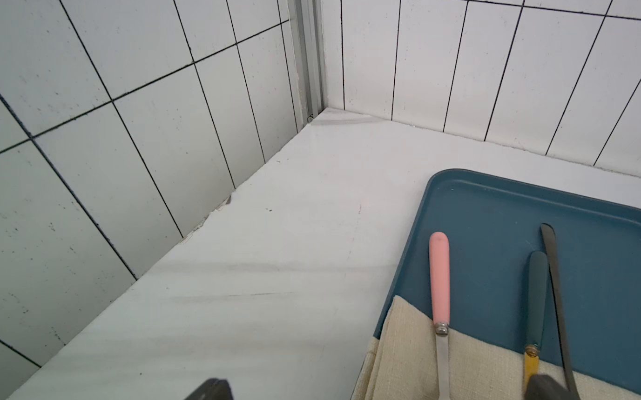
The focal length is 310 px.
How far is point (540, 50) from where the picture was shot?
0.334 metres

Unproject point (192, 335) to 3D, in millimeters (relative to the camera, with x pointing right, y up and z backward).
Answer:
(-87, -89, -233)

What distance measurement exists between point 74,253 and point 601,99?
0.554 metres

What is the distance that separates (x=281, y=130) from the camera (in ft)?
1.625

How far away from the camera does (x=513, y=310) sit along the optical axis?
21.1cm

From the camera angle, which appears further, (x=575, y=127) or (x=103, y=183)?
(x=575, y=127)

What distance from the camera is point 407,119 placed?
457 millimetres

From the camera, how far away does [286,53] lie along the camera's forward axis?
463 millimetres

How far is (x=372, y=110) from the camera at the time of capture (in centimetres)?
47.9

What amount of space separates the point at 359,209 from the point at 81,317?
0.260 meters

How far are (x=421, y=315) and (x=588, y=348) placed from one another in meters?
0.116

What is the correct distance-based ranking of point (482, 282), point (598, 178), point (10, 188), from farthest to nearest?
1. point (598, 178)
2. point (10, 188)
3. point (482, 282)

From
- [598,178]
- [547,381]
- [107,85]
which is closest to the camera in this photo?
[547,381]

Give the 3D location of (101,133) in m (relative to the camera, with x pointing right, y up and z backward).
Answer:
(-0.184, 0.052, -0.302)

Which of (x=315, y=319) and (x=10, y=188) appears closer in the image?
(x=315, y=319)

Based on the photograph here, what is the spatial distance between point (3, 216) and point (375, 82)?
403mm

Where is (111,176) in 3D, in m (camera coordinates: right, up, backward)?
(-0.186, 0.019, -0.317)

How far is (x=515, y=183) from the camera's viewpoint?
0.305m

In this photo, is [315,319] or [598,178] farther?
[598,178]

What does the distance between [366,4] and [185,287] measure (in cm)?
37.5

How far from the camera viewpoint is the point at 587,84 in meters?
0.325

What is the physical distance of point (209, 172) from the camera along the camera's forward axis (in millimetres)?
402

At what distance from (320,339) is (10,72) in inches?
10.64
